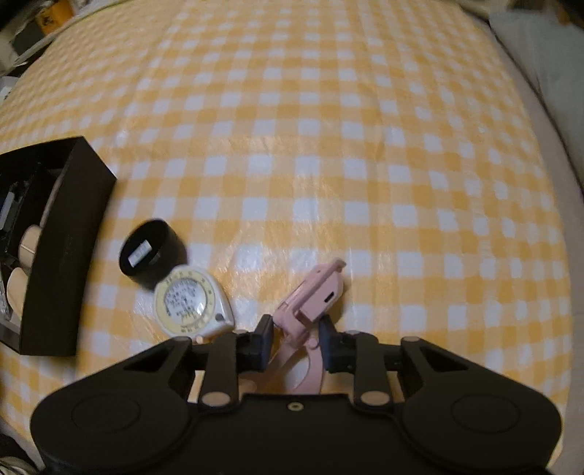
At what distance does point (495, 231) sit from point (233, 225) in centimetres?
22.8

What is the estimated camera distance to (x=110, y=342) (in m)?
0.169

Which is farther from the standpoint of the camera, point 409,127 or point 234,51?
point 234,51

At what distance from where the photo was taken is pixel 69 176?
0.149 m

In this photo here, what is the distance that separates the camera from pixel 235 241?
7.76 inches

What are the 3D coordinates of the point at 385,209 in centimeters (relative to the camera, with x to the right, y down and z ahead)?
(6.9, -3.5, 20.3)

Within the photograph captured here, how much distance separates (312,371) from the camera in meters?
0.126

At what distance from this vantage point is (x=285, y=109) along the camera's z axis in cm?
22.8

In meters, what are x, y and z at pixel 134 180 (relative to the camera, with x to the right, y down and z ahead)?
(-0.149, -0.068, 0.212)

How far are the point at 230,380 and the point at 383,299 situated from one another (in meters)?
0.142

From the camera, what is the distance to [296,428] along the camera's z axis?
4.8 centimetres

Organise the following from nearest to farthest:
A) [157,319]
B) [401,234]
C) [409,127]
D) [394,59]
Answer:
[157,319] < [401,234] < [409,127] < [394,59]

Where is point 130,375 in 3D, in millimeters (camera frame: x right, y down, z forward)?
(-45, 33, 59)

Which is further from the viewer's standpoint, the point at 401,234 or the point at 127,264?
the point at 401,234

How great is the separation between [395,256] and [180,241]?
15.9 cm

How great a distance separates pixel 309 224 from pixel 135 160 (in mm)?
177

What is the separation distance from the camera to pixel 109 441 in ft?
0.112

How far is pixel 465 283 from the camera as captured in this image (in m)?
0.186

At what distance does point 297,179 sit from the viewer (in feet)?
0.689

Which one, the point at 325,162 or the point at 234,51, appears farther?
the point at 234,51

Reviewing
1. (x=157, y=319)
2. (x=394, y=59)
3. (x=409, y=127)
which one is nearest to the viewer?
(x=157, y=319)

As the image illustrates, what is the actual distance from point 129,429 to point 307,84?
0.943 ft

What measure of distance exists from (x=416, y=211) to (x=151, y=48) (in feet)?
1.278
